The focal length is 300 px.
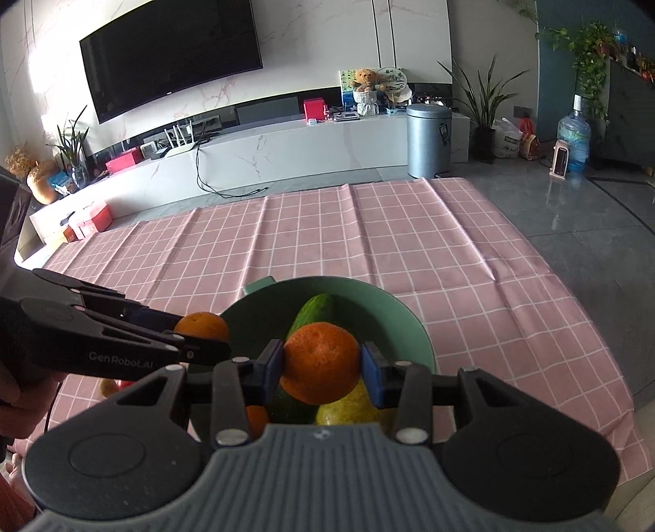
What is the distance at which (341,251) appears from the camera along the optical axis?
458 millimetres

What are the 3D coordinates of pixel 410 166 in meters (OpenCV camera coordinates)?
(0.485, -0.612, 1.595)

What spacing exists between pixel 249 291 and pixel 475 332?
0.247m

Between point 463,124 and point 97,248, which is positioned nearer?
point 97,248

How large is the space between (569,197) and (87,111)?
323.0 cm

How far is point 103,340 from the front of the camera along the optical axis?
0.104 metres

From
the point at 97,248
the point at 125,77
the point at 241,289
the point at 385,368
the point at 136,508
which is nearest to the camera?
the point at 136,508

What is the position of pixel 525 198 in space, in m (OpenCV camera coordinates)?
(1.071, -0.414, 1.339)

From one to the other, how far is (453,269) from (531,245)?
0.167 metres

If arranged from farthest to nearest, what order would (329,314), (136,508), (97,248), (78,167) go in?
(78,167)
(97,248)
(329,314)
(136,508)

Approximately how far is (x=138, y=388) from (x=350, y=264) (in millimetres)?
374

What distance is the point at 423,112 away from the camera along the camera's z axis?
1.330 m

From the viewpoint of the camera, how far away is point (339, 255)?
45.4 centimetres

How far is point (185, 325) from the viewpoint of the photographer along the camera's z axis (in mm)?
202

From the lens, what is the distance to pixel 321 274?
0.424 metres

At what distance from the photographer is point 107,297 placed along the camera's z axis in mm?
174

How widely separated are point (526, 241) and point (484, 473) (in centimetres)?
49.8

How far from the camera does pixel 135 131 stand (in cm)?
168.6

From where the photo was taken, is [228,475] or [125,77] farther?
[125,77]

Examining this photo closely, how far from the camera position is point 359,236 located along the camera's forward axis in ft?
1.570

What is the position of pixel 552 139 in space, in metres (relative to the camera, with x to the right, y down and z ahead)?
(1.843, -1.101, 1.778)

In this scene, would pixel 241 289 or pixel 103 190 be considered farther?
pixel 103 190

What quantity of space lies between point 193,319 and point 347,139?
165.7 cm
